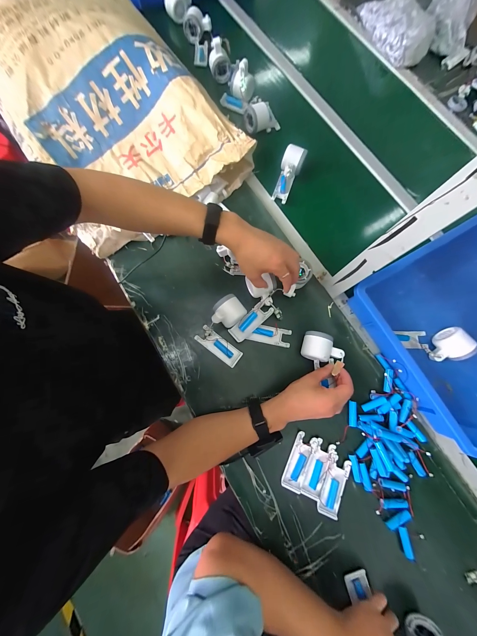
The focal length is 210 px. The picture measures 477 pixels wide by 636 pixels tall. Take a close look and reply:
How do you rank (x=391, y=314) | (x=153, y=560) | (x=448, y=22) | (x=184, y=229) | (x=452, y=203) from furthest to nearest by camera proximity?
1. (x=153, y=560)
2. (x=448, y=22)
3. (x=391, y=314)
4. (x=184, y=229)
5. (x=452, y=203)

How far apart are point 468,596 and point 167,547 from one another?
1138 millimetres

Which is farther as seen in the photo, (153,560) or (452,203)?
(153,560)

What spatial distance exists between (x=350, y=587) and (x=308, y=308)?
0.53 m

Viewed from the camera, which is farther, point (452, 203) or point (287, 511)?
point (287, 511)

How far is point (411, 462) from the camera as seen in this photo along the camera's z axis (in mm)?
436

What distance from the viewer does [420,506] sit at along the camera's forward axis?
0.43 meters

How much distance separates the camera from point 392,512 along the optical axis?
42.0 centimetres

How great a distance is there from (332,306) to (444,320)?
0.28 metres

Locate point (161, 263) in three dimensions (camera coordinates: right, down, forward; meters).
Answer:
(-0.187, -0.131, 0.515)

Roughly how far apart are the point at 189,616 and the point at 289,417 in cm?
28.6

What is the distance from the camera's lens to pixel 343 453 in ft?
1.46

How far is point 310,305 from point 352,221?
16.50 inches

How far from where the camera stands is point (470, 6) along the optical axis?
2.383 ft

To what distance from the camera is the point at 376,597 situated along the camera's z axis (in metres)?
0.36

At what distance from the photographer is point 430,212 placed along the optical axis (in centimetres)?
25.1

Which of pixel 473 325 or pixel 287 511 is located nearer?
pixel 287 511

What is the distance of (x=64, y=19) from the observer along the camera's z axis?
0.52 meters

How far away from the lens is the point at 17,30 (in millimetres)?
524

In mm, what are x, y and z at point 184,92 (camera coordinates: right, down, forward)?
(-126, -520, 493)

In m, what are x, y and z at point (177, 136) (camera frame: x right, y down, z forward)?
(-0.151, -0.450, 0.530)

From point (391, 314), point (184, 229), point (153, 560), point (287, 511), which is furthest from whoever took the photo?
point (153, 560)

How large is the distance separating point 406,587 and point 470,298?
638mm
